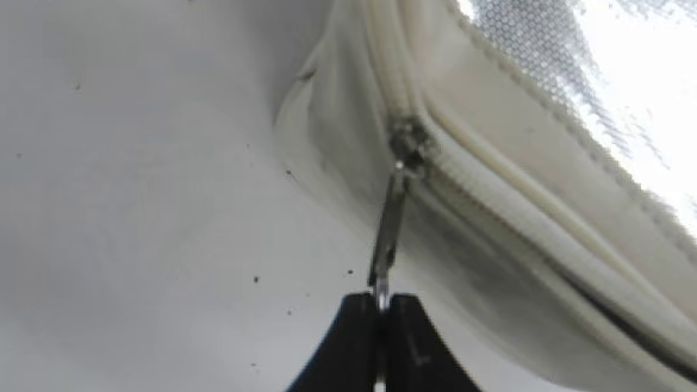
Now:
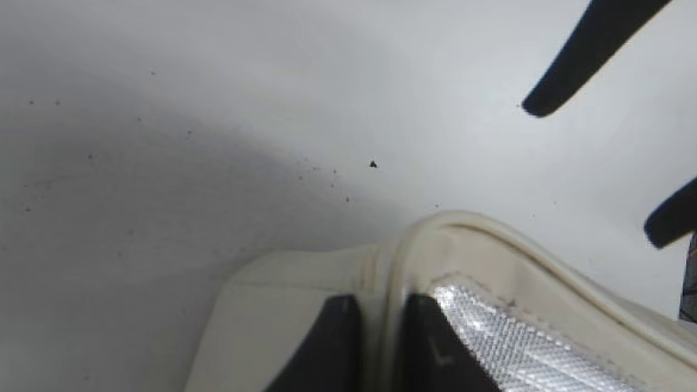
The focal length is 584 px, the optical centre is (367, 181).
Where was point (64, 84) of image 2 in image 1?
out of view
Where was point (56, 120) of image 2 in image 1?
out of view
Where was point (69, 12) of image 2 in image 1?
out of view
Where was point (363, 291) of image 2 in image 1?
moved
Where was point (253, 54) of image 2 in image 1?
out of view
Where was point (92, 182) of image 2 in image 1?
out of view
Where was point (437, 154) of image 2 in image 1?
out of view
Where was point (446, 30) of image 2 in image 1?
out of view
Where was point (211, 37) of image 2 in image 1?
out of view
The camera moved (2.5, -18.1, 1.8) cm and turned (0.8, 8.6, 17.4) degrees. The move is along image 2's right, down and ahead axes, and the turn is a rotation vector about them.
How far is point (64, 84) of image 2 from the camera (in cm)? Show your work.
In image 1: out of view, so can't triangulate
Estimated depth ≈ 23.3 cm
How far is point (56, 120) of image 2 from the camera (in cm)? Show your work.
In image 1: out of view, so can't triangulate
Estimated depth ≈ 23.0 cm
